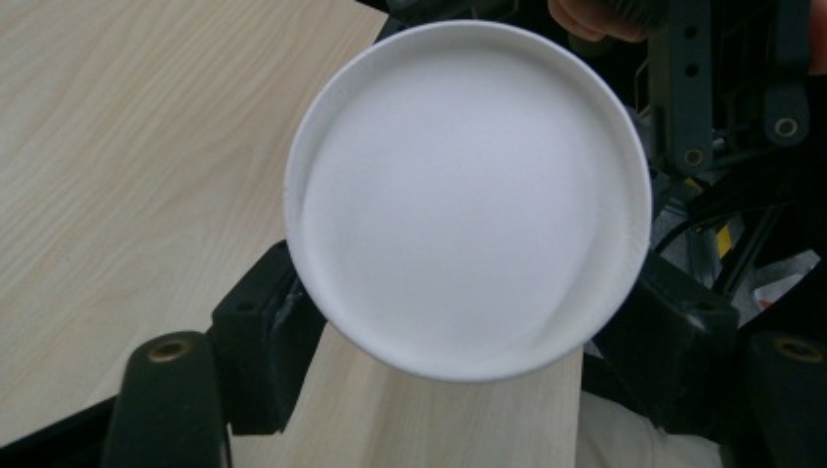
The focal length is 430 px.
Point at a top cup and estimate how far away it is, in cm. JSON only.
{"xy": [469, 203], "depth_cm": 7.8}
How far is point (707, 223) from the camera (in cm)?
127.6
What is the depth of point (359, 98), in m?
0.078
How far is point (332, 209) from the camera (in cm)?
8.0
